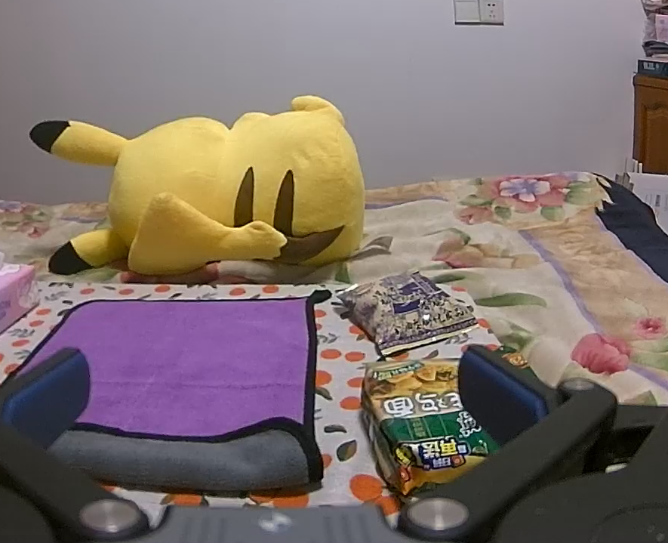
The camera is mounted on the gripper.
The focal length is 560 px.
| pixel x=347, y=84-pixel x=578, y=345 closer to camera | pixel x=578, y=345 |
| pixel x=185, y=350 depth (from camera) | 0.56 m |
| depth to pixel x=527, y=38 | 1.72 m |
